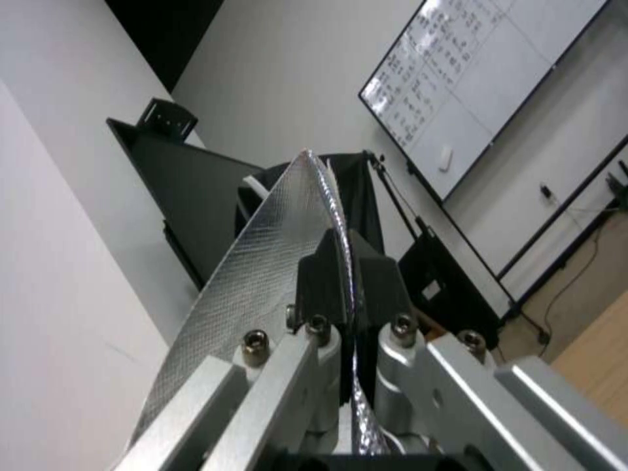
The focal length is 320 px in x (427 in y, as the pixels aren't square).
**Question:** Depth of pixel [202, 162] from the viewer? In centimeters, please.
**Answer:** 106.9 centimeters

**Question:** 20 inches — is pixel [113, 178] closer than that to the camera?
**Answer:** no

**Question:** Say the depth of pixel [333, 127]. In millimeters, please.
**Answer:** 2690 millimeters

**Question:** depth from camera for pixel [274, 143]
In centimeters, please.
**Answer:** 283.8 centimeters

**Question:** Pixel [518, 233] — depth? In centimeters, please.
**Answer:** 255.0 centimeters

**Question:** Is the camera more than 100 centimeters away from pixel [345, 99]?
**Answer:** yes

